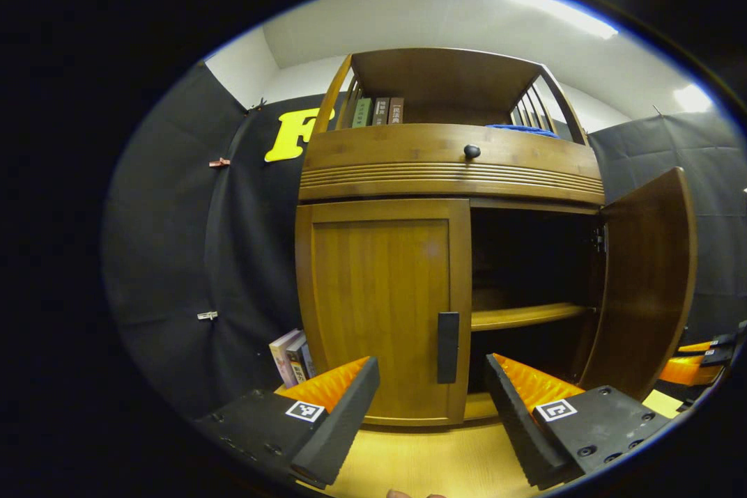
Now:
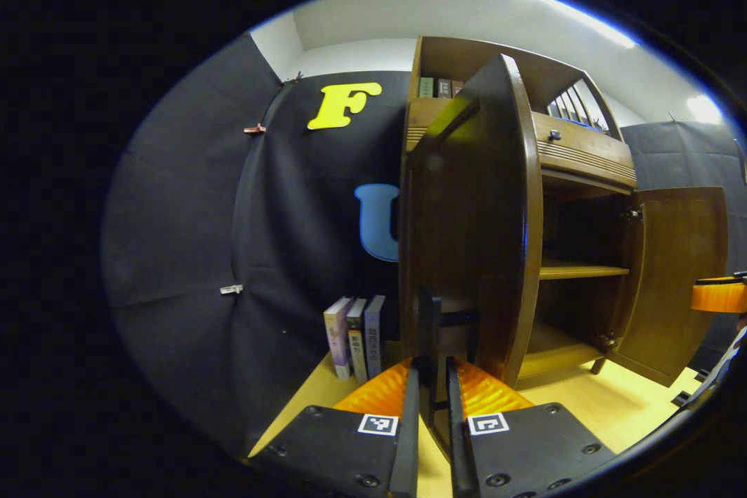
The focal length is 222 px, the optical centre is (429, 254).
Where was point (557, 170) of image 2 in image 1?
[484, 197]
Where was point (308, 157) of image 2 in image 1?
[266, 190]
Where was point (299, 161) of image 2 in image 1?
[258, 194]
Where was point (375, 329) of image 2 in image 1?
[311, 362]
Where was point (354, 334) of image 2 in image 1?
[295, 365]
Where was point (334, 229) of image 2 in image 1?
[289, 262]
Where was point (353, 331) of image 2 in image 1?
[294, 363]
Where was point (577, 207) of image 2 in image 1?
[540, 229]
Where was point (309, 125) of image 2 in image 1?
[265, 157]
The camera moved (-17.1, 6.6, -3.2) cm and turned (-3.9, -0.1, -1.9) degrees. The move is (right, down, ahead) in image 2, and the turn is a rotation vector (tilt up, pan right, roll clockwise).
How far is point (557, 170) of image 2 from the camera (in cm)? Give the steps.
In image 1: (484, 197)
Lens distortion: too large to triangulate
Depth by eye ≈ 36.5 cm
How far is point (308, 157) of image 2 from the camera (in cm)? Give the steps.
In image 1: (266, 190)
Lens distortion: too large to triangulate
Depth by eye ≈ 67.8 cm
